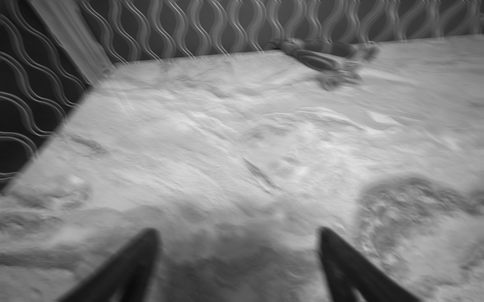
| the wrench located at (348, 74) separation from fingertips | 0.309 metres |
